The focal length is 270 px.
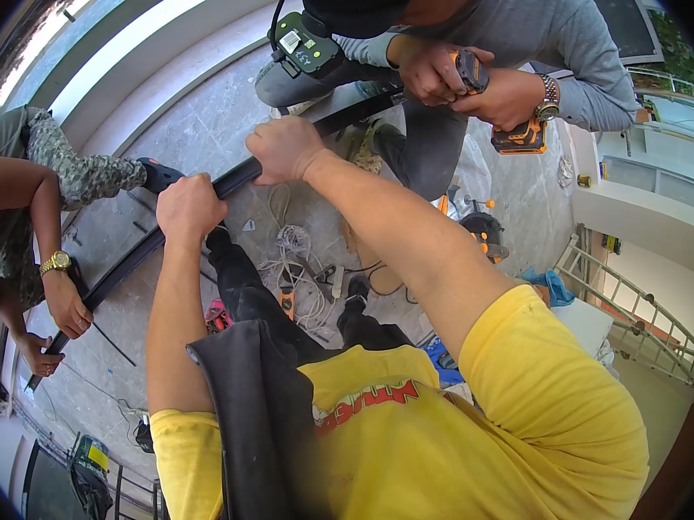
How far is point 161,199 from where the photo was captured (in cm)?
29.9

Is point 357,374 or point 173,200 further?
point 357,374

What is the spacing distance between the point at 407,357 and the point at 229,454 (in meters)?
0.475

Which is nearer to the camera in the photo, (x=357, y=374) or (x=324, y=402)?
(x=324, y=402)

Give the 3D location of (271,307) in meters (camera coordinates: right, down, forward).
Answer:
(-0.194, 0.122, 0.665)

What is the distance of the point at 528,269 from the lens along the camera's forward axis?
172.5 cm

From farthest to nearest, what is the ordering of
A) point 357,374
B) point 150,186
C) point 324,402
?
1. point 150,186
2. point 357,374
3. point 324,402

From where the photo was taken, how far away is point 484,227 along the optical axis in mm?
914

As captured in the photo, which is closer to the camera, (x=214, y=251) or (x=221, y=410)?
(x=221, y=410)

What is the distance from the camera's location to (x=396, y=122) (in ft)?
3.352

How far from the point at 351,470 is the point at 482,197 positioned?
148.0 centimetres

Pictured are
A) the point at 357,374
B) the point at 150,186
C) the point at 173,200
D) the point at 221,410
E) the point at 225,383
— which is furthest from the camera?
the point at 150,186

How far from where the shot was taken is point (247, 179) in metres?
0.373

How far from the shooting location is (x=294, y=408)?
0.217 m

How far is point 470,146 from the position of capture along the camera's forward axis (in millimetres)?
1182

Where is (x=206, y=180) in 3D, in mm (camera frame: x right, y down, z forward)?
(-194, -111, 322)

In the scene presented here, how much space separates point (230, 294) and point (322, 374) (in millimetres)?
397

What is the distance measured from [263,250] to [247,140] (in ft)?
2.363

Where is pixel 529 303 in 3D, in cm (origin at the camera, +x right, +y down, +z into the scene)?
(14.7, 3.4, 17.6)

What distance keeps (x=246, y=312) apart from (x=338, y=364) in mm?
265

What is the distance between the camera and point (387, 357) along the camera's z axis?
537mm

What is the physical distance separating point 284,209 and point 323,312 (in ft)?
1.614

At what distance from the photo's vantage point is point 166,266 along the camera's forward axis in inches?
10.86
